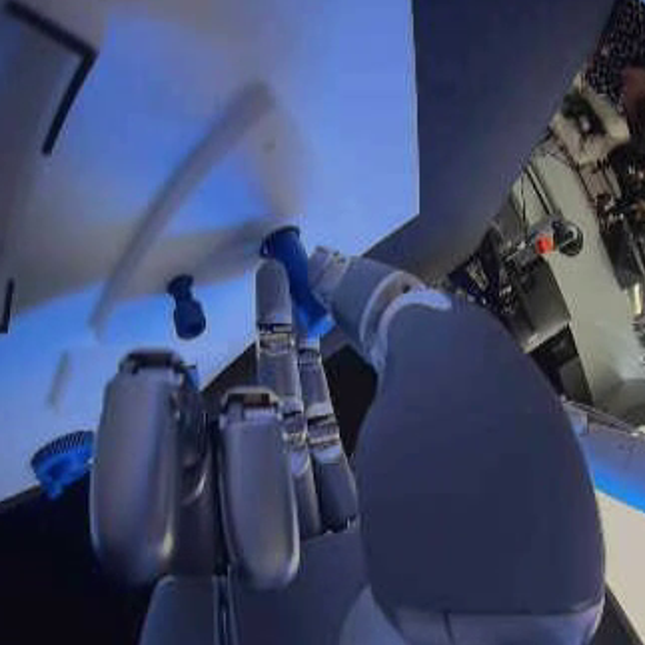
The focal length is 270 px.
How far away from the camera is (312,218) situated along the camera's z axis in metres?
0.139

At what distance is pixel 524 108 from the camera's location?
133mm

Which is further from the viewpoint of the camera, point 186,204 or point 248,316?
point 248,316

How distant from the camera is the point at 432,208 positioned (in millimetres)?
216

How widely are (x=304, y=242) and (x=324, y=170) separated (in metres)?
0.045

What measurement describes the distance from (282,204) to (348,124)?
0.039 m

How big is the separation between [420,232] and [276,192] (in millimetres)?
189

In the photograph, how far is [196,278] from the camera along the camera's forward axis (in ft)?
0.388

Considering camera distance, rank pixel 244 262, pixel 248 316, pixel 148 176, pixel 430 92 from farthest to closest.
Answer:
pixel 248 316 > pixel 244 262 > pixel 430 92 > pixel 148 176

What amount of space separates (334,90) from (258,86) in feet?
0.090

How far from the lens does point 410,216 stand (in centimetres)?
20.6

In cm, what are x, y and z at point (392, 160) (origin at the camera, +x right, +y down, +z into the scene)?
(3.5, -7.0, 13.2)

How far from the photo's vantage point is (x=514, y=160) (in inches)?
7.93

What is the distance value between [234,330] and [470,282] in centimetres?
58.6

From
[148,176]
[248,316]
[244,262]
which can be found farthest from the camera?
[248,316]

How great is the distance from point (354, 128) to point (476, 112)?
3.31 inches

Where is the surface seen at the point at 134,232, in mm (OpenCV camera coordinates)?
(-65, -27, 82)

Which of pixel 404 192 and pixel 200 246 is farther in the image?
pixel 404 192

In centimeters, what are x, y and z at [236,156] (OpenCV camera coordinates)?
(-2.9, -4.4, 8.3)

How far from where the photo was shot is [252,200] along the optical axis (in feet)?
0.336

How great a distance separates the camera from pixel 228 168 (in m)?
0.085

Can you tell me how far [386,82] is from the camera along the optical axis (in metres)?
0.087

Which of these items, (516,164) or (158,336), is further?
(516,164)
